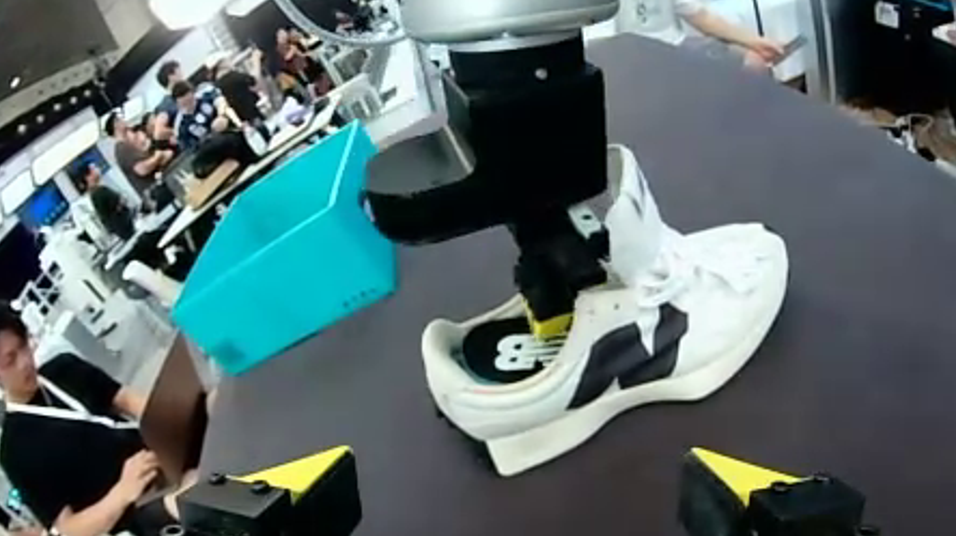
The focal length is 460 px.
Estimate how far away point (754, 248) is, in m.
0.30
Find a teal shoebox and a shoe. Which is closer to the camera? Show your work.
Teal shoebox: pixel (293, 257), depth ≈ 48.5 cm
Shoe: pixel (685, 306), depth ≈ 28.5 cm
Comparison: 28.5 < 48.5
Closer: shoe
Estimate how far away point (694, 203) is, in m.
0.47
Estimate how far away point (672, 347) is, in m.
0.29
